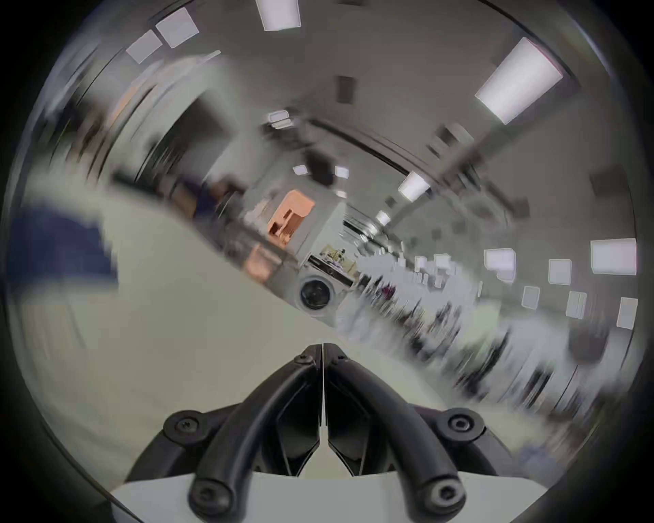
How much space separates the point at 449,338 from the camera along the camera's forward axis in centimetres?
426.3

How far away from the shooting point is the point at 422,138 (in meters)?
4.502

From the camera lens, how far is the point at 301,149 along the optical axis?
252.54 inches

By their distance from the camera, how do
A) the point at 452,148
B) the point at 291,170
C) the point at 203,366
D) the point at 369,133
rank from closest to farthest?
the point at 203,366 < the point at 452,148 < the point at 369,133 < the point at 291,170

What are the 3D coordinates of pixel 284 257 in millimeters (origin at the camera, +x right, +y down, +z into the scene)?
(-484, -49, 2177)

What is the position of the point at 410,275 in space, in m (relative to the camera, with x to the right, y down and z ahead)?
(3.728, 0.601, 8.154)

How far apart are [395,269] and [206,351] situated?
8.522 metres

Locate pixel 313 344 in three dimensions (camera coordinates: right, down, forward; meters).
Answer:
(-0.059, 0.360, 0.798)

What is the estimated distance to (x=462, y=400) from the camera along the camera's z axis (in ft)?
6.913

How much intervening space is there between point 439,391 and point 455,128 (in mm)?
3857

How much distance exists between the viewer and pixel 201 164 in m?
4.546

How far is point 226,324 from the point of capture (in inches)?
21.95

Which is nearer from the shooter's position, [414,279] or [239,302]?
[239,302]

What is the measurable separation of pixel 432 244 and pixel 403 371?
8.437 meters

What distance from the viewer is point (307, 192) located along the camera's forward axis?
7240mm

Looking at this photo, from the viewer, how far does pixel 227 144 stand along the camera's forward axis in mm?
4506

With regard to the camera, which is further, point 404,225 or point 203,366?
point 404,225

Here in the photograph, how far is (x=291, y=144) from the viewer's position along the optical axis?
238.68 inches

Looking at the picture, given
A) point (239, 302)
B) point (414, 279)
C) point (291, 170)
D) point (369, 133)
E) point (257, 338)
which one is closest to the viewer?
point (257, 338)

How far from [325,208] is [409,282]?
16.021 feet

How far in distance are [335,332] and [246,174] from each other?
676.2cm

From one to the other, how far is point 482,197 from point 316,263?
3164mm

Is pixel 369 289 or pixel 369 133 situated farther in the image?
pixel 369 289
